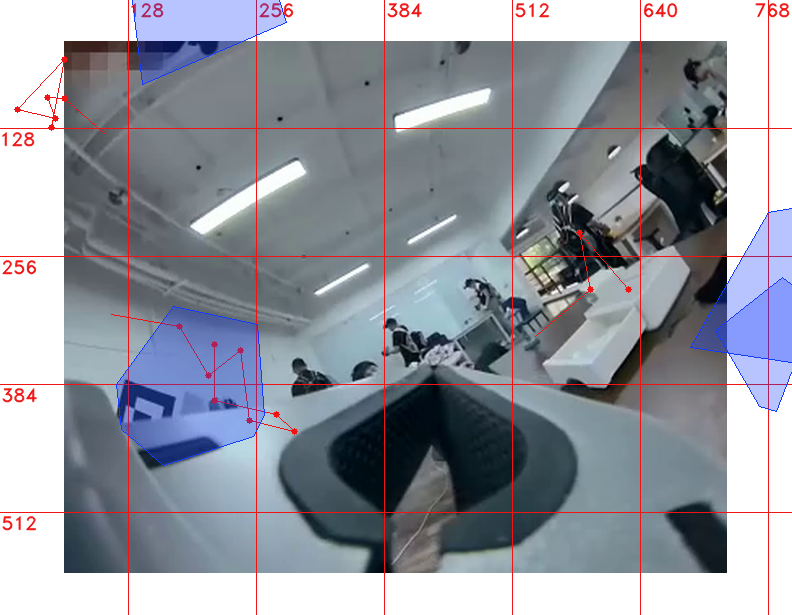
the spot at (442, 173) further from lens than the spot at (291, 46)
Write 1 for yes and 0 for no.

1

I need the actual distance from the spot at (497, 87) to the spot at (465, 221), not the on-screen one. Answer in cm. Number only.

331

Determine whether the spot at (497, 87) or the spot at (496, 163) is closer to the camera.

spot at (497, 87)

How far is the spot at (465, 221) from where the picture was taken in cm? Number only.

557

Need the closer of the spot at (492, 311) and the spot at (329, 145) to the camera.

spot at (329, 145)

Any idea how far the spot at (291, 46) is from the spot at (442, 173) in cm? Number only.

365

